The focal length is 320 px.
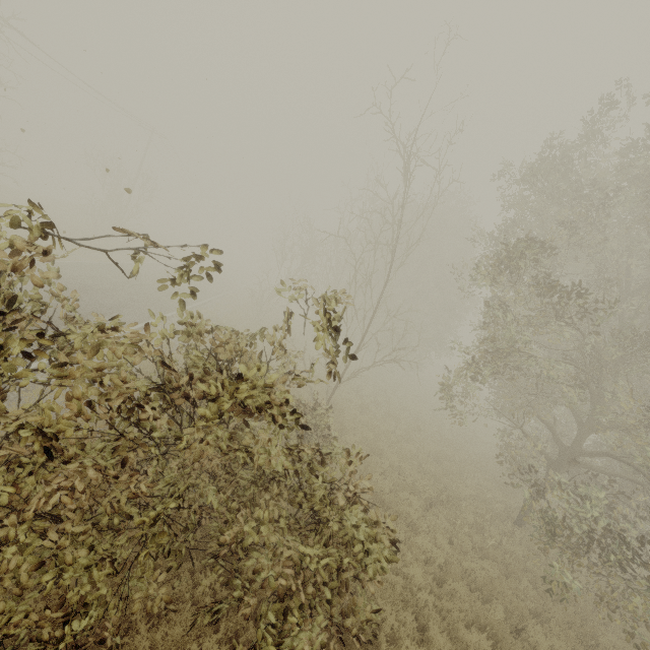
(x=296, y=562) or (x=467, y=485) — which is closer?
(x=296, y=562)

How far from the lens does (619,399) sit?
1021 centimetres

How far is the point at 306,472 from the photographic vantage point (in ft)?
17.6

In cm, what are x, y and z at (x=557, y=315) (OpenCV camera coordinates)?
(657, -27, 920)

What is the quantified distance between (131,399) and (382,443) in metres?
13.3

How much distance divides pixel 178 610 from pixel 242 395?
181 inches

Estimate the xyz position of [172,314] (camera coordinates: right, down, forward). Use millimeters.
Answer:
(-8899, -621, 18922)

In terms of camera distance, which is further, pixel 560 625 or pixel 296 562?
pixel 560 625

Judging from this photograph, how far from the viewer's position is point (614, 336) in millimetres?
10500

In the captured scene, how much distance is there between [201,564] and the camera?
221 inches

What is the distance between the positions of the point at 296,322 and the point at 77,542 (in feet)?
99.4

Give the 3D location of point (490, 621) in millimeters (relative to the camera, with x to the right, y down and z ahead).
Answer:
(3672, 6587, 7230)

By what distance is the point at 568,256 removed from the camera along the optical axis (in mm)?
13672

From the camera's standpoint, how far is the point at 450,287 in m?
26.2

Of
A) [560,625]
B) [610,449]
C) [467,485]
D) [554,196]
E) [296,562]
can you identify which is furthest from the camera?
[467,485]

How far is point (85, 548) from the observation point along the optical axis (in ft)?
11.0

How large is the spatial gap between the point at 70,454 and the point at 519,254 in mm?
9991

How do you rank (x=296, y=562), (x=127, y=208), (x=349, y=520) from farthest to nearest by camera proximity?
(x=127, y=208)
(x=349, y=520)
(x=296, y=562)

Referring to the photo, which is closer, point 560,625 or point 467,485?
point 560,625

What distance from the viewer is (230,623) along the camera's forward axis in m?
5.16

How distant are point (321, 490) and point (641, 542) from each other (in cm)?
761

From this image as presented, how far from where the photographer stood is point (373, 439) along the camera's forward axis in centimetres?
1374

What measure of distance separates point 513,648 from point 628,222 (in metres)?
12.2
